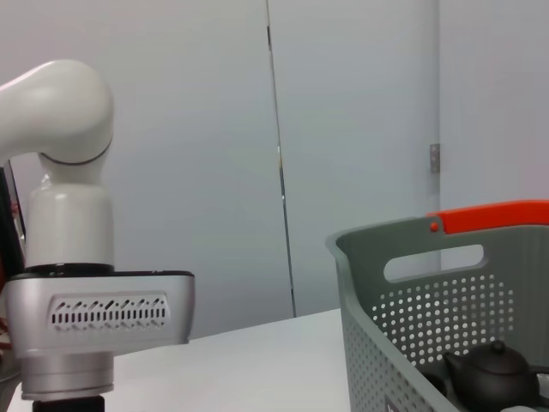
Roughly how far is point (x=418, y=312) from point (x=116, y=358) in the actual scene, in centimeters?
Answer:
39.6
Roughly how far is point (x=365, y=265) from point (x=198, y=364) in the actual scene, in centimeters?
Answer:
27.4
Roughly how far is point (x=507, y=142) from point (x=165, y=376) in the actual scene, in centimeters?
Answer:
49.0
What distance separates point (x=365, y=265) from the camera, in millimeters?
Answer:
496
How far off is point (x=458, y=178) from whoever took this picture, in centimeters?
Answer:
72.1
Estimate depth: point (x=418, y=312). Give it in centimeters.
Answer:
52.5
